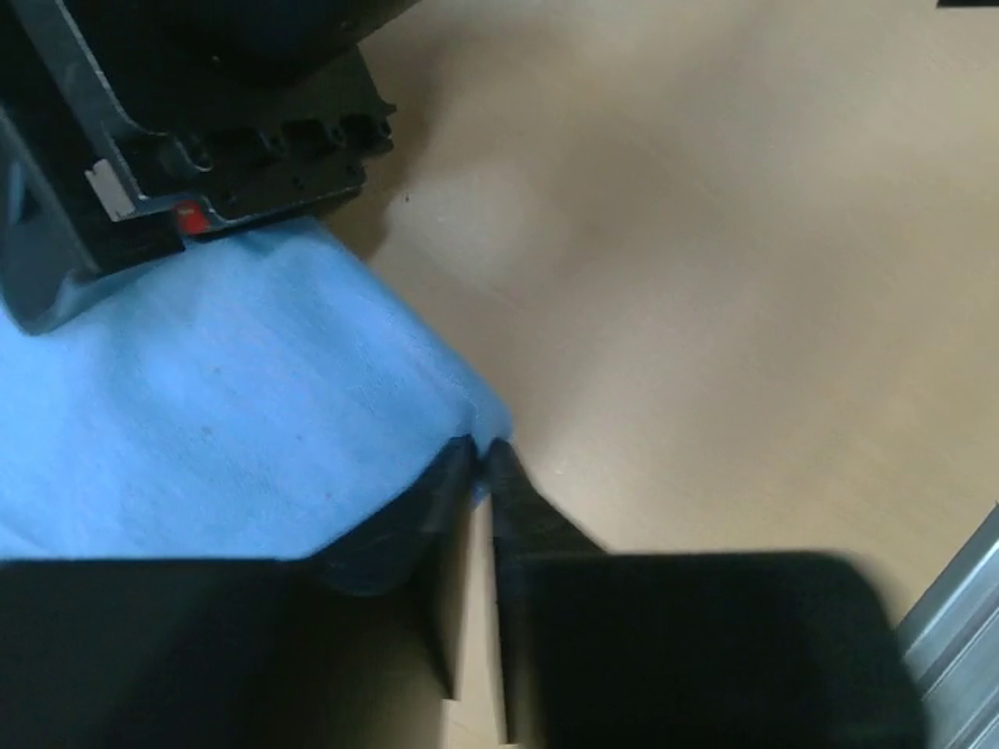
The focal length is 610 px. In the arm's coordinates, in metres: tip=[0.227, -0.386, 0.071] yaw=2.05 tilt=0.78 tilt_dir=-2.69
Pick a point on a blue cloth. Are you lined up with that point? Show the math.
Blue cloth: at (238, 406)
Spot straight below the gripper: (480, 423)
Gap right in the picture ≈ -0.070 m
Gap up in the picture ≈ 0.007 m
Picture right, in the arm's axes = (cos(yaw), sin(yaw)) = (cos(2.05), sin(2.05)) = (-0.461, 0.887)
Picture up, in the arm's axes = (-sin(yaw), cos(yaw)) = (-0.887, -0.461)
Move = gap right × picture right + gap up × picture up = -0.070 × (-0.461, 0.887) + 0.007 × (-0.887, -0.461) = (0.026, -0.065) m
Goal = tip + move = (0.227, -0.386) + (0.026, -0.065) = (0.253, -0.451) m
Distance to move = √(0.026² + (-0.065)²) = 0.070 m
Lined up (within 0.02 m)? 0.070 ≥ 0.02, so no
